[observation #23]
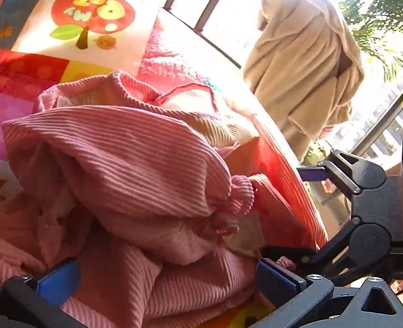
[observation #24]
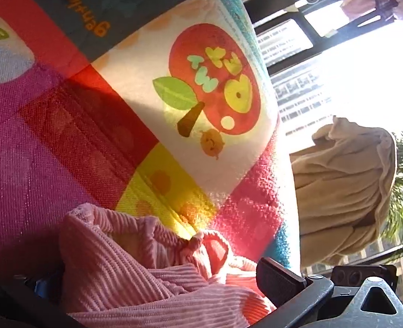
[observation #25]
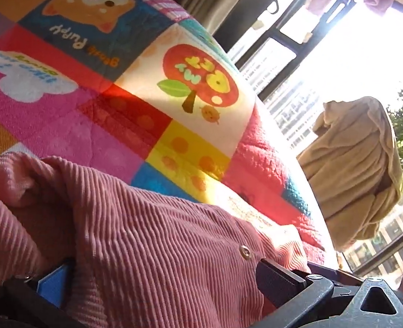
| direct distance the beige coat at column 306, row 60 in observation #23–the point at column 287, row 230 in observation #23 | 81.1 cm |
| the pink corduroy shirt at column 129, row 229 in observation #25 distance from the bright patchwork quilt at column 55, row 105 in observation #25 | 17.4 cm |
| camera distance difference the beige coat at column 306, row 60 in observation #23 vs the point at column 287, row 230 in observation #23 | 62.3 cm |
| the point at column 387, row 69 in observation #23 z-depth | 146.9 cm |
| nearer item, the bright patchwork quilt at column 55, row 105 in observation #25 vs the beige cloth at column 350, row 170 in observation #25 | The bright patchwork quilt |
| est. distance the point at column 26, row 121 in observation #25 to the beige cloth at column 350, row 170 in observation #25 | 98.8 cm |
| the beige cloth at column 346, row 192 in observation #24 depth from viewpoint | 84.3 cm |
